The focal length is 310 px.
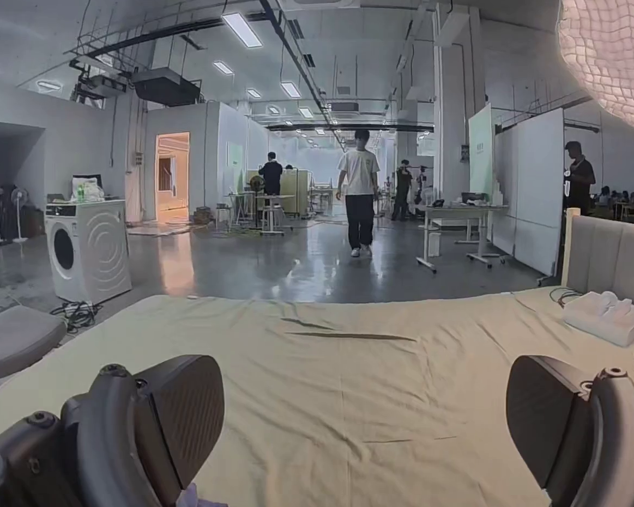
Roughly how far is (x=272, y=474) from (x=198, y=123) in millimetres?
7767

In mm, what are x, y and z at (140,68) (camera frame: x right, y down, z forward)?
(-4433, -4143, 5806)

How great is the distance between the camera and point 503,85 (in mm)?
5681

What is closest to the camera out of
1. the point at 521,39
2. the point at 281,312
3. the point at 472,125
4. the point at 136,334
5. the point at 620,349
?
the point at 620,349

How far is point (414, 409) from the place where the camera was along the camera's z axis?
0.597 metres

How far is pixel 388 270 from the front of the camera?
348.1 centimetres

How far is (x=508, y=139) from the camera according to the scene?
11.176ft

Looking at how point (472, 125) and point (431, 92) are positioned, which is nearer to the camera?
point (472, 125)

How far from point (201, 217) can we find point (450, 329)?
22.325ft

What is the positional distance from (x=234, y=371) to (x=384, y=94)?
26.223 feet

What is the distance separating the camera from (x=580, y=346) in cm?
67.7

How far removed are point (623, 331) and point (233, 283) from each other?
3.094 metres

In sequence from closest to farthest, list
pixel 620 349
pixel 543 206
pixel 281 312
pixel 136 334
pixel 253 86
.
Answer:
pixel 620 349
pixel 136 334
pixel 281 312
pixel 543 206
pixel 253 86

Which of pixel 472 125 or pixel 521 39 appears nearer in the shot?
pixel 472 125

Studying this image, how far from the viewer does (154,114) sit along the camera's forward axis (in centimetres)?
685.0

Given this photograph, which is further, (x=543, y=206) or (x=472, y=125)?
(x=472, y=125)

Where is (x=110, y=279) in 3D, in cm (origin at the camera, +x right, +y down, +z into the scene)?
(-181.2, 26.8, 237.1)

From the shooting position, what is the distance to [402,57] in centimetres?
625.6

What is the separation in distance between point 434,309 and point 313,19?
7.356 m

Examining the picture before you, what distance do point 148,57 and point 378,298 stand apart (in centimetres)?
752.9

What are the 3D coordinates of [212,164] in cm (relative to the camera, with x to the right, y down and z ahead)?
(-252.8, -203.2, 691.8)

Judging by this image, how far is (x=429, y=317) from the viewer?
105.6 centimetres

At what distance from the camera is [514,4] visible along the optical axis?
13.344 feet
